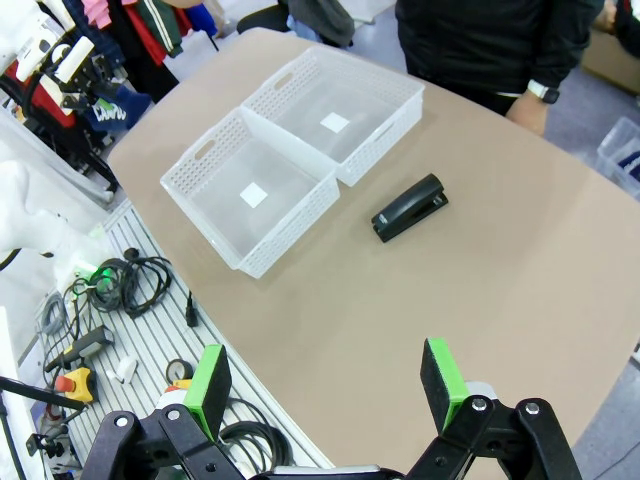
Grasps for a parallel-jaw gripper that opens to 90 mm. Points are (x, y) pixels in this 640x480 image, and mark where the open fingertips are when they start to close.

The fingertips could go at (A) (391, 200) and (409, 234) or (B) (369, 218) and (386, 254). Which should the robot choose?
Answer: A

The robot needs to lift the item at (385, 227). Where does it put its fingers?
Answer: [[383, 202], [440, 215]]

